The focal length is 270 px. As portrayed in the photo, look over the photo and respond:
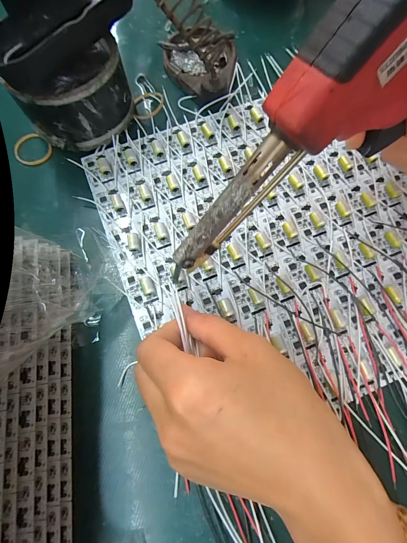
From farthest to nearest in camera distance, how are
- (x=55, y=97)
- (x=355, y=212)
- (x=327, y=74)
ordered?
(x=355, y=212) > (x=55, y=97) > (x=327, y=74)

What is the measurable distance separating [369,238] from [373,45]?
5.66 inches

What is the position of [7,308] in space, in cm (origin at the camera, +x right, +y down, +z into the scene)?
(-10.9, 2.1, 15.2)

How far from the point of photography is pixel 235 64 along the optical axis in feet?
0.80

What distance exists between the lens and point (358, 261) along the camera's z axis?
0.20m

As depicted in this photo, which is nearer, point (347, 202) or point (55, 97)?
point (55, 97)

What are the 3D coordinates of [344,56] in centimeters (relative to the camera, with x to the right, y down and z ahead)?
(4.9, -7.4, 9.4)

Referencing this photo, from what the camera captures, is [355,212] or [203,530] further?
[355,212]

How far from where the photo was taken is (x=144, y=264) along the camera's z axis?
20.1 cm

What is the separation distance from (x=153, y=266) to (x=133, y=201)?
56 mm

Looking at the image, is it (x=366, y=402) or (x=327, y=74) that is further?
(x=366, y=402)

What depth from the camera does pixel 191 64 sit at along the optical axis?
0.822ft

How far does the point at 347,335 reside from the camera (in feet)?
0.62

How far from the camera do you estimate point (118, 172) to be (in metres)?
0.22

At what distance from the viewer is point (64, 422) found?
0.17 m

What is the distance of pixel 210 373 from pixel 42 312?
11.1 centimetres

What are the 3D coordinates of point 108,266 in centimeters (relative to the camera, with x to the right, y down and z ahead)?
(-7.0, -0.4, 19.9)

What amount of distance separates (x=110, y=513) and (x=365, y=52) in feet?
0.83

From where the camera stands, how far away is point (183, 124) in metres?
0.23

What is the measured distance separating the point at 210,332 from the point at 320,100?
117 mm

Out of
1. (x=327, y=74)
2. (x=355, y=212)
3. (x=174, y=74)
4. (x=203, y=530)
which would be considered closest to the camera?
(x=327, y=74)

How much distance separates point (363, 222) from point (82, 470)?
0.843 feet

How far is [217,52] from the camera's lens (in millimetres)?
258
